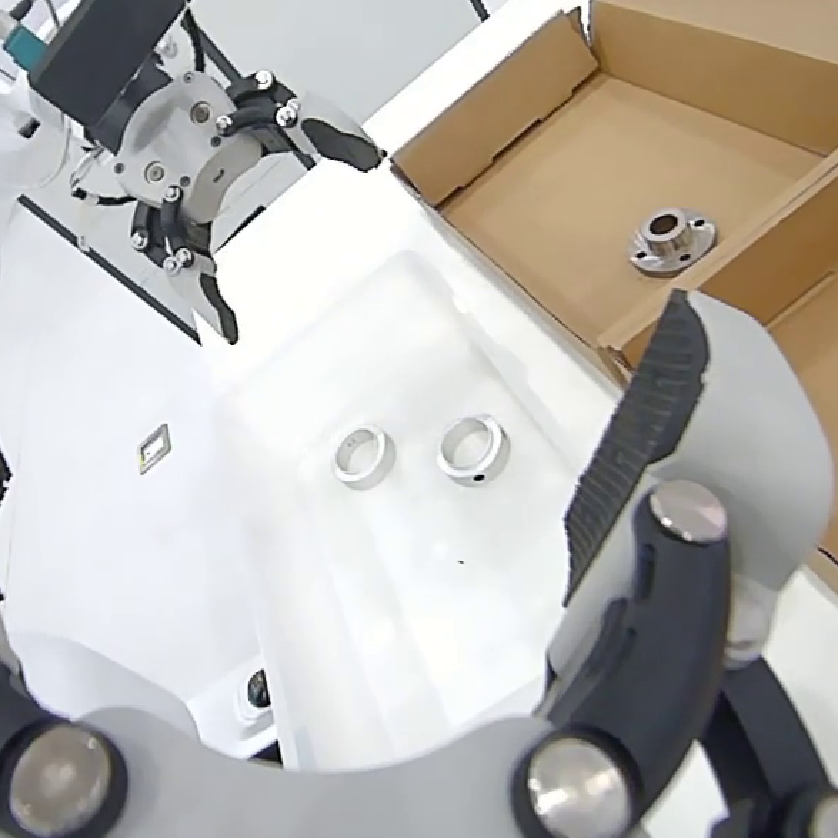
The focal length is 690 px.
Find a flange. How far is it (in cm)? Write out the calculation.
Pixel: (668, 239)
Endpoints: (636, 267), (704, 215)
Span in the image = √((704 - 636)² + (267 - 215)²) = 86 px
Real span ≈ 5.9 cm
Distance from the camera = focal length × real span / span in the image = 690 × 5.9 / 86 = 47.3 cm
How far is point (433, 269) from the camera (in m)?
0.604
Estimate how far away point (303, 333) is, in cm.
68.1
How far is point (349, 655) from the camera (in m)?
0.437
